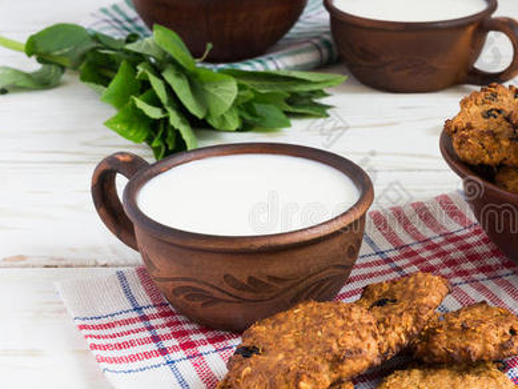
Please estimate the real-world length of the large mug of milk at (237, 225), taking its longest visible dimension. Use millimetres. 127 millimetres
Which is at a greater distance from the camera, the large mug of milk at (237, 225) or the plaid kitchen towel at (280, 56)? the plaid kitchen towel
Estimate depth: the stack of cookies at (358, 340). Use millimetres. 659 millimetres
